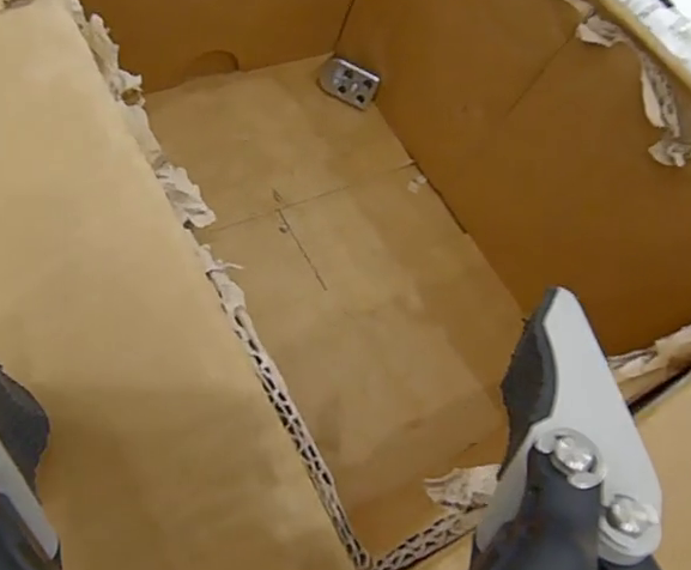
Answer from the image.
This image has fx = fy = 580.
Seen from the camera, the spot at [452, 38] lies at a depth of 372 millimeters.
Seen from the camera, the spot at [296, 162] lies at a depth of 390 millimeters.
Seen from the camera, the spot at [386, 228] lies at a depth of 387 millimeters.
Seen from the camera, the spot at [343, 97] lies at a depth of 428 millimeters.
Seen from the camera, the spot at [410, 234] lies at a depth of 389 millimeters.
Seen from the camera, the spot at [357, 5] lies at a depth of 419 millimeters.
